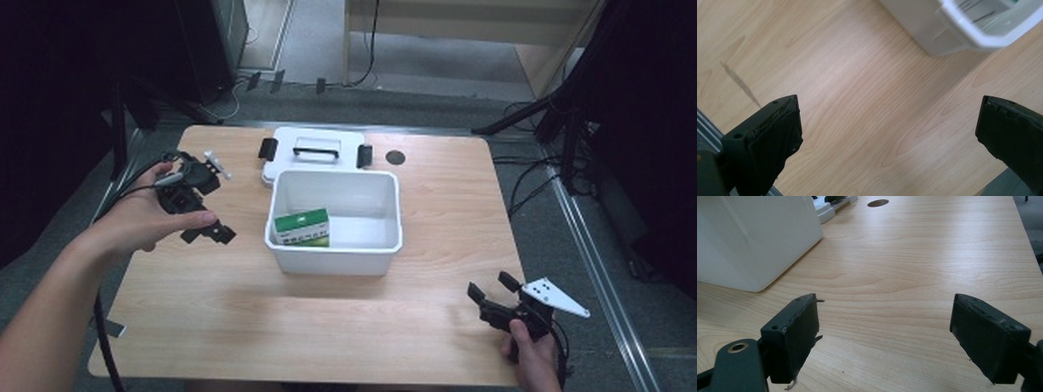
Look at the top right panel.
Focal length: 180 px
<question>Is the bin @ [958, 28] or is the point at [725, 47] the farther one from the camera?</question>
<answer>The point at [725, 47].</answer>
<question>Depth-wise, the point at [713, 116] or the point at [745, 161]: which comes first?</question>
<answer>The point at [745, 161].</answer>
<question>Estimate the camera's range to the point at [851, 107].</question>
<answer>Approximately 0.259m.</answer>
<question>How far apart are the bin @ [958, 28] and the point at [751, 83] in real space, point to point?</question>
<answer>Approximately 0.275m.</answer>
